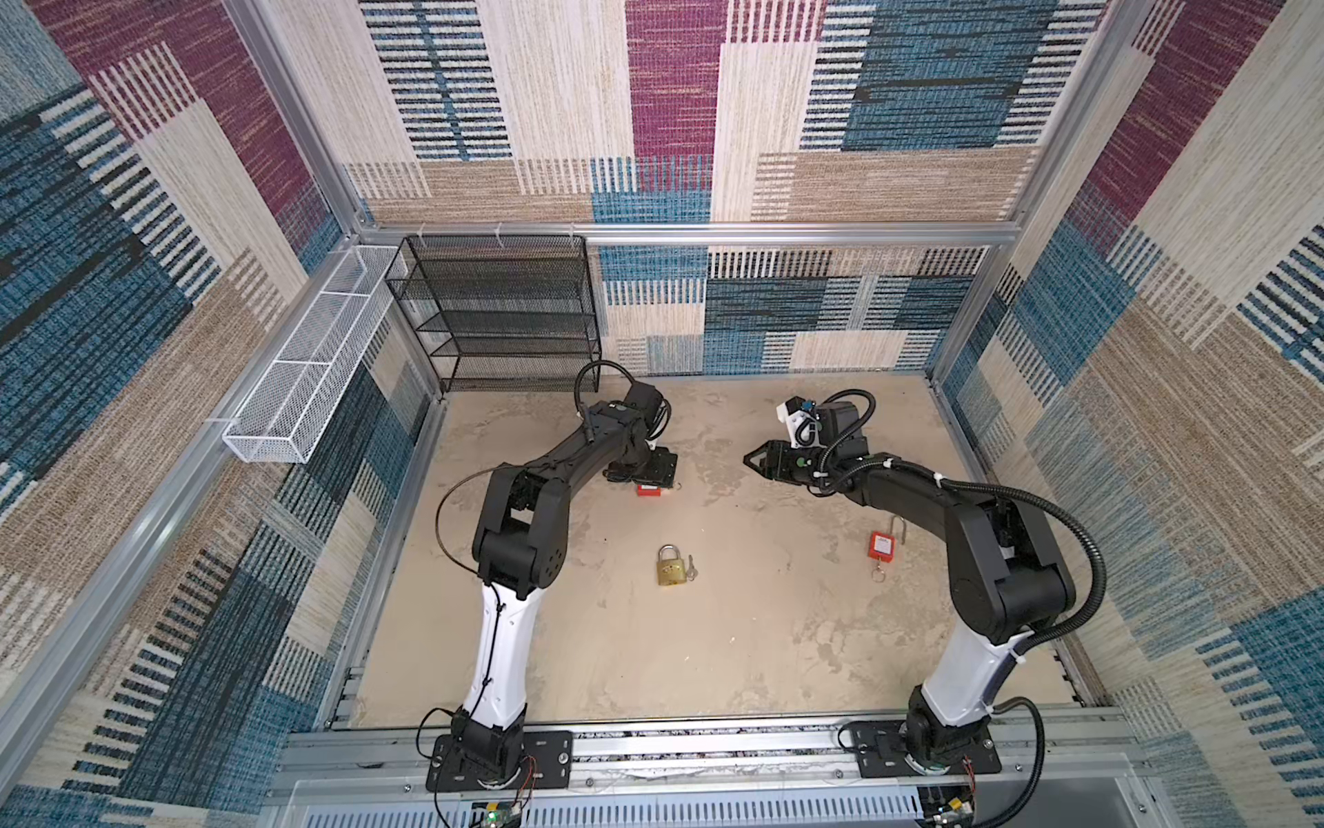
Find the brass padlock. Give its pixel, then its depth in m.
(670, 572), 0.914 m
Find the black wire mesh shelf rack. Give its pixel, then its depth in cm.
(492, 312), 112.7 cm
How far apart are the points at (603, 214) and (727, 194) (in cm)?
22.7
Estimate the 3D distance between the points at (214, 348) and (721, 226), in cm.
80.5
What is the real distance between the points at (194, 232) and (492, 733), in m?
0.704
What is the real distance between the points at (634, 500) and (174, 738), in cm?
69.0
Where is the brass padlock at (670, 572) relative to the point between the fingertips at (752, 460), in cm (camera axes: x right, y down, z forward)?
-15.1, 19.2, -4.7
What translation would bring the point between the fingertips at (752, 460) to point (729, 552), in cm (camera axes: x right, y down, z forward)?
-4.4, 16.4, -1.7
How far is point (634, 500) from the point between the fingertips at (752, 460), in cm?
24.5
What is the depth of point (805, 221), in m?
0.992
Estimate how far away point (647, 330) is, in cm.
118.3
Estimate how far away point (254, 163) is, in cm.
73.4
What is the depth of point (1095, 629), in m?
0.830
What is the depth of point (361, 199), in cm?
92.4
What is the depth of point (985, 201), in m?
0.965
